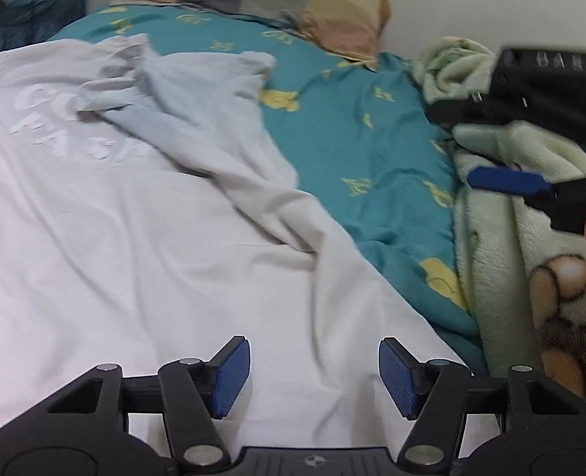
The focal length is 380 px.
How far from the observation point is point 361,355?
225mm

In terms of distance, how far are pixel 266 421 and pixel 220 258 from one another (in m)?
0.113

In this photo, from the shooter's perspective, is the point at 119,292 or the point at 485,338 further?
the point at 485,338

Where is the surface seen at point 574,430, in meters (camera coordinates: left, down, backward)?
(-0.055, 0.037, -0.051)

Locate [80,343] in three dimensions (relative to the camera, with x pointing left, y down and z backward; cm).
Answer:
(12.0, 5.7, -18.2)

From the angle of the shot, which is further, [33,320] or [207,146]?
[207,146]

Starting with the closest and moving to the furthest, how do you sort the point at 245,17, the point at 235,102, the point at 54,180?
the point at 54,180, the point at 235,102, the point at 245,17

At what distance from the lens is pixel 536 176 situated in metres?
0.205

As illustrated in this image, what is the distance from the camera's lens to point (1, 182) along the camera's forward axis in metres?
0.224

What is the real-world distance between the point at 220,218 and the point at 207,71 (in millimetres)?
231

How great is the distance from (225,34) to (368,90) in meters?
0.317

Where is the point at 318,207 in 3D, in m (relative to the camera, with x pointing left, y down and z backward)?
(-0.018, -0.021, -0.266)

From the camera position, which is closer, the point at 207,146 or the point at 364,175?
the point at 207,146

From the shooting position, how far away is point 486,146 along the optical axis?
17.71 inches

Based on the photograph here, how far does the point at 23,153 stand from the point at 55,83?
174 millimetres

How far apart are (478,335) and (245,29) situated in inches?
30.64

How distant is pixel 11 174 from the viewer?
0.756ft

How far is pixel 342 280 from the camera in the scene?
0.250 m

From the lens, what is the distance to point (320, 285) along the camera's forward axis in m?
0.244

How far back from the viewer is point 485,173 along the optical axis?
235 mm

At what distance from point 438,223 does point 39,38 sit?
1.048 metres

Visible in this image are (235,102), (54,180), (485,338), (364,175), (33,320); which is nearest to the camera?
(33,320)

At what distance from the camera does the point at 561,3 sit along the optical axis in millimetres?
694
